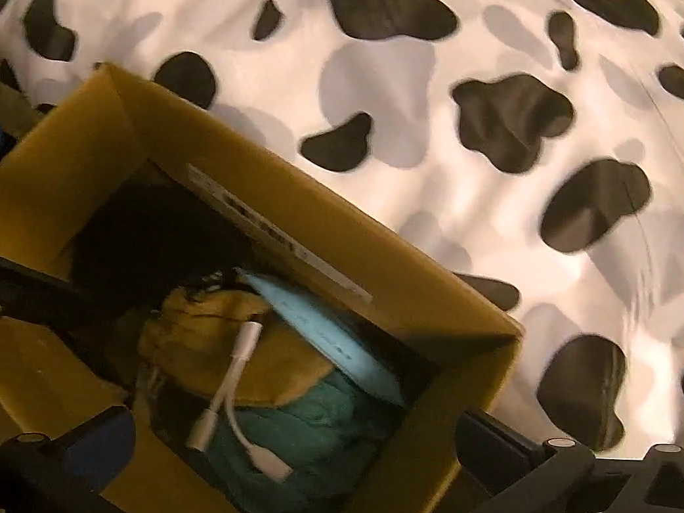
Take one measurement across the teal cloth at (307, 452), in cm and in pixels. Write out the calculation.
Real span: about 7.2 cm
Endpoints: (241, 407), (355, 486)
Span in the image = sqrt((355 - 241)^2 + (486 - 407)^2) = 139 px
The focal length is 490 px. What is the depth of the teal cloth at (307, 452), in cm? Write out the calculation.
Depth = focal length * real span / span in the image = 490 * 7.2 / 139 = 25.4 cm
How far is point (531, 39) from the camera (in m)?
0.261
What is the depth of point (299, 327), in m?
0.271
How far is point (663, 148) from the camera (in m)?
0.230
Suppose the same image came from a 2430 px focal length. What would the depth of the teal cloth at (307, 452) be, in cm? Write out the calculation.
Depth = focal length * real span / span in the image = 2430 * 7.2 / 139 = 125.9 cm
